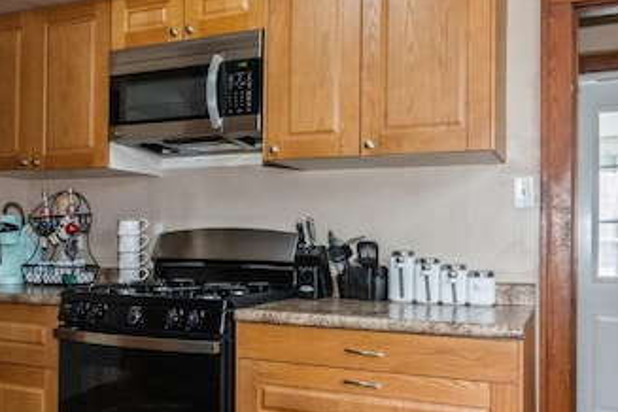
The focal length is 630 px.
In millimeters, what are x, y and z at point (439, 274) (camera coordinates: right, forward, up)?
(470, 2232, -251)

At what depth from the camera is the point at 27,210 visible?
3338mm

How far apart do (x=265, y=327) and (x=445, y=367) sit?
59 centimetres

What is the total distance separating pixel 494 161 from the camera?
2.31m

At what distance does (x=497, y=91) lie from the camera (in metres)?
2.11

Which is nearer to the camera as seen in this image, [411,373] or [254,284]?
[411,373]

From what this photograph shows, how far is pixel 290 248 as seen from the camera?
2.61 meters

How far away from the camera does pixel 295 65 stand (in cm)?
234

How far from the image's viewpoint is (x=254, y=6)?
7.99 ft

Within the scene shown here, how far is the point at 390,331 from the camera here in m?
1.80

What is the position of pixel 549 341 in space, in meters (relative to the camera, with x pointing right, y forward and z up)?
(0.86, 2.19, -0.49)

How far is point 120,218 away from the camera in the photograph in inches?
122

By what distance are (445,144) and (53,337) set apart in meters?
1.62

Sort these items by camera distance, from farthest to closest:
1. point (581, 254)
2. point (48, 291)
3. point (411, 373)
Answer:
point (581, 254)
point (48, 291)
point (411, 373)

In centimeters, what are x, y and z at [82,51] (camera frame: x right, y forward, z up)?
(-96, 278, 65)

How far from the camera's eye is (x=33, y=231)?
10.5ft

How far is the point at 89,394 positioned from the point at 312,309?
903 millimetres

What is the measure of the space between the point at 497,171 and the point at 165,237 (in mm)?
1515

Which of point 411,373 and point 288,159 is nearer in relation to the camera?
point 411,373

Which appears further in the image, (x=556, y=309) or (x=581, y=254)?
(x=581, y=254)

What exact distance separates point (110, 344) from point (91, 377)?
166 mm

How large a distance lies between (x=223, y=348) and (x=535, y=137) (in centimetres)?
133

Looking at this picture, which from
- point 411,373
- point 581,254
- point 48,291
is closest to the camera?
point 411,373
